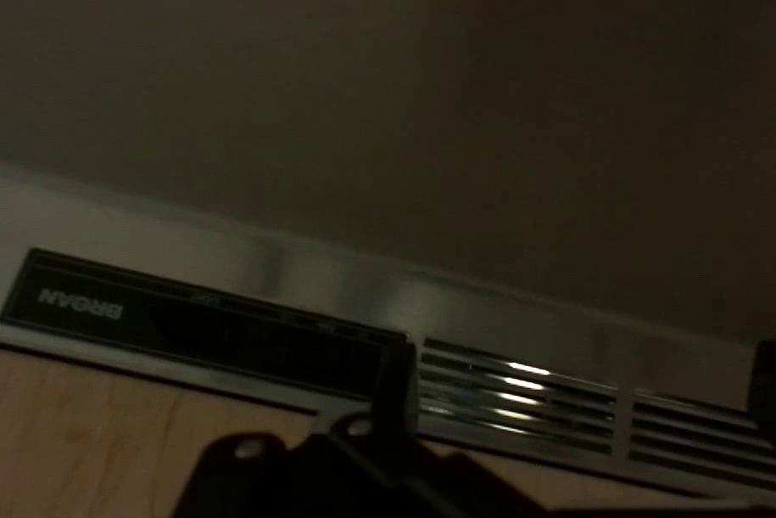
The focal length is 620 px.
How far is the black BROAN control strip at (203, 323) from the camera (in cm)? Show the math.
True span ≈ 2.9 cm
Edge pixels: (195, 364), (211, 290)
Apparent span = √((211 − 195)² + (364 − 290)²) = 76 px
Depth = focal length × true span ÷ apparent span = 620 × 2.9 ÷ 76 = 23.7 cm
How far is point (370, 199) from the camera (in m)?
0.230
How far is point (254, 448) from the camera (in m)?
0.106
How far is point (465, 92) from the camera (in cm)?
19.2
